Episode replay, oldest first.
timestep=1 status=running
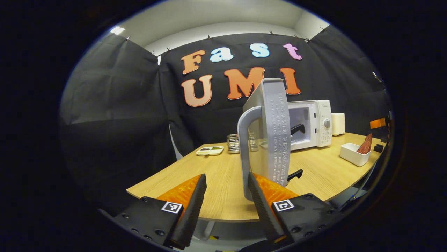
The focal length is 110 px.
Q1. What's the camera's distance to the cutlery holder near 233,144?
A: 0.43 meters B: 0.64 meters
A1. B

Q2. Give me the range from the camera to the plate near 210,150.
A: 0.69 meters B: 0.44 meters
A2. A

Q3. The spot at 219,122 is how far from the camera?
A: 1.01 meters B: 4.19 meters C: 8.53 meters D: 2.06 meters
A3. A

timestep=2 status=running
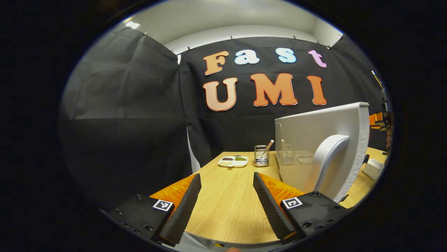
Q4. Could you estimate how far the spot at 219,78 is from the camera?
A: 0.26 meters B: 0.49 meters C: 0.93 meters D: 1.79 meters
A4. C

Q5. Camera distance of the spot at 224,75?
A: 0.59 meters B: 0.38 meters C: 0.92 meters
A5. C

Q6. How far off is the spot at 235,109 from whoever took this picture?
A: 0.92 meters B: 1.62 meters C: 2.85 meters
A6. A

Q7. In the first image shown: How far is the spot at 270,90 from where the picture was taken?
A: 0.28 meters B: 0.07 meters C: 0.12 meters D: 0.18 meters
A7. C

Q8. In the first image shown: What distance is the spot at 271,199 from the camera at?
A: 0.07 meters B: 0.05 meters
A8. A

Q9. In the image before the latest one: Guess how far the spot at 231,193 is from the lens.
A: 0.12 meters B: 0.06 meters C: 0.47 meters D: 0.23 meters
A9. D

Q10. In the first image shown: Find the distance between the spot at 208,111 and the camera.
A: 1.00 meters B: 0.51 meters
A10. A

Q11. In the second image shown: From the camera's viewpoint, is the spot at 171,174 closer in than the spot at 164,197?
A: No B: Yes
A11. A

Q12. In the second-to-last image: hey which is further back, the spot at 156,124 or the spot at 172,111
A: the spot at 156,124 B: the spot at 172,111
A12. B

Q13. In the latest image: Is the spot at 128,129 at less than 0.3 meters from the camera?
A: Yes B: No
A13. B

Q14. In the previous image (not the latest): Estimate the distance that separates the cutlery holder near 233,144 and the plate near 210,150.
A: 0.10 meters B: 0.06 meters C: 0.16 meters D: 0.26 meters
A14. C

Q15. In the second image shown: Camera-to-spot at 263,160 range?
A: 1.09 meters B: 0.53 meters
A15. B

